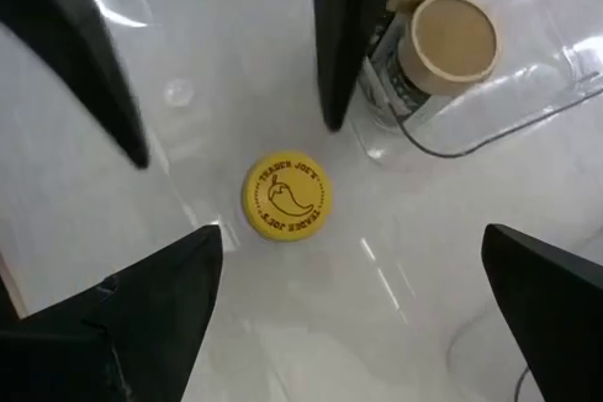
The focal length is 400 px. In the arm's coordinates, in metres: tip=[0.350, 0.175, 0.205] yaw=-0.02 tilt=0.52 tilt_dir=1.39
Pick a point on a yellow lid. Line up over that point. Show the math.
Yellow lid: at (287, 196)
Going straight down, the gripper lands at: (312, 244)
Error right in the picture: about -0.021 m
Error up in the picture: about 0.026 m
Picture right, in the arm's axes = (cos(yaw), sin(yaw)) = (cos(-0.02), sin(-0.02)) = (1.000, -0.020)
Picture up, in the arm's axes = (-sin(yaw), cos(yaw)) = (0.020, 1.000)
Move = error right * picture right + error up * picture up = -0.021 * (1.000, -0.020) + 0.026 * (0.020, 1.000) = (-0.020, 0.026) m
New position = tip + move = (0.350, 0.175) + (-0.020, 0.026) = (0.330, 0.201) m
Distance to move = sqrt((-0.020)^2 + 0.026^2) = 0.033 m
Lined up before moving (within 0.02 m)? 0.033 >= 0.02, so no
